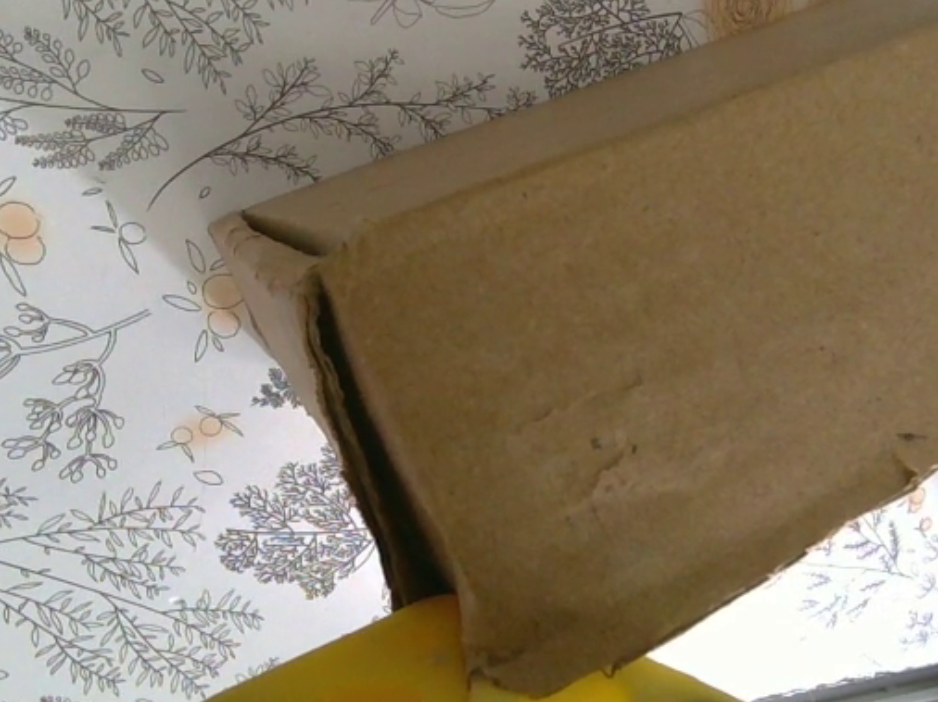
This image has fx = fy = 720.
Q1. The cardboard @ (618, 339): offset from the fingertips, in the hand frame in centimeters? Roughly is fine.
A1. Head 2 cm to the right, 4 cm up and 1 cm forward.

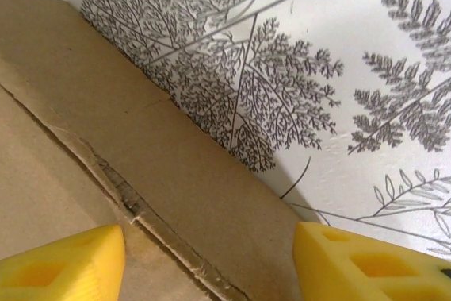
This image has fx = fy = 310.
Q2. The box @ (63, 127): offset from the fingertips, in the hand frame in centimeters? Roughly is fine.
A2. Head 4 cm to the left, 3 cm up and 1 cm forward.

